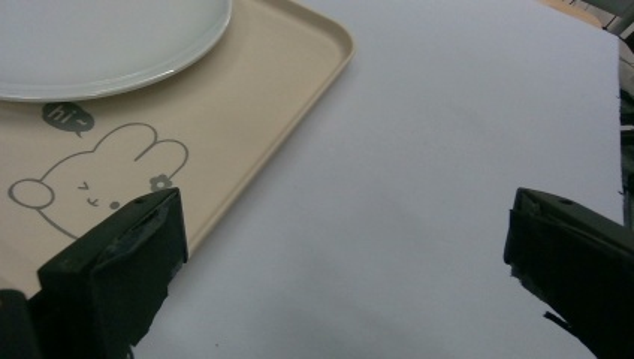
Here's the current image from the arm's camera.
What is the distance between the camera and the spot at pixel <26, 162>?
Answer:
About 0.166 meters.
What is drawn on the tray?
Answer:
A simple line drawing of a cartoon animal face with a speech bubble.
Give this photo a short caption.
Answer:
A robot gripper reaches over a table beside a tray holding a plate.
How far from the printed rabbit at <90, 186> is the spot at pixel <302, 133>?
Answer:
About 0.120 meters.
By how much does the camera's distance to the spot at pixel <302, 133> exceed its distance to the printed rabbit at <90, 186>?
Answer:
About 0.044 meters.
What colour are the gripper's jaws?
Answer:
The gripper's jaws are black.
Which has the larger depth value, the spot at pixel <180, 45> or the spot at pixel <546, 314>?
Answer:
The spot at pixel <180, 45>.
